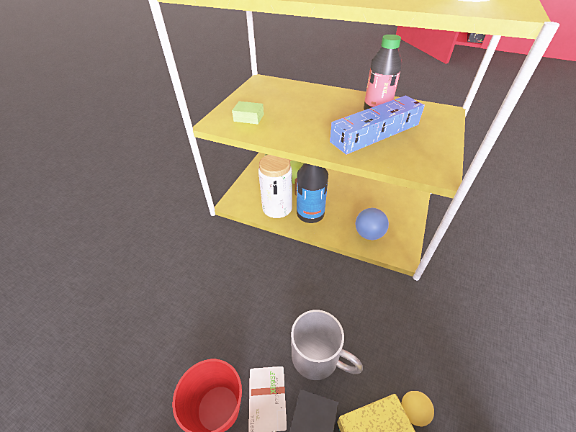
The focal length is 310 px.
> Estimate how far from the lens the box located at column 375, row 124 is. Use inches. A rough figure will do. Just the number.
20
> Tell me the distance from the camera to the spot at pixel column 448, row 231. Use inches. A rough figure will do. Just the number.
27
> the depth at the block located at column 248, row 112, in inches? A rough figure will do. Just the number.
22
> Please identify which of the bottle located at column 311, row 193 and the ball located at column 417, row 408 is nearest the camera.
ball
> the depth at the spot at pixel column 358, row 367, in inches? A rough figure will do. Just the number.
17
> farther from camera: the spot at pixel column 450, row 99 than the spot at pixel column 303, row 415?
yes
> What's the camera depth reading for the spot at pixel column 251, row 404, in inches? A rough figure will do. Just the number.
18
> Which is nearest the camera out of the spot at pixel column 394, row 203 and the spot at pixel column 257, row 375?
spot at pixel column 257, row 375
